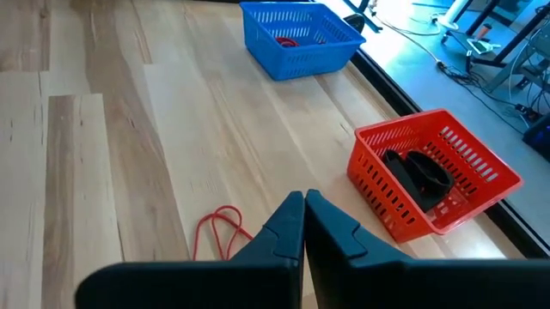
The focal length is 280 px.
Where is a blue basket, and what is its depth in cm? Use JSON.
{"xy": [304, 21], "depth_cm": 44.9}
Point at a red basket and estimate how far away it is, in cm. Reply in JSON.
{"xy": [428, 132], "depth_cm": 33.9}
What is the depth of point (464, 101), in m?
2.357
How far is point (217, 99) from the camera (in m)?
0.322
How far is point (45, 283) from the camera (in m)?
0.173
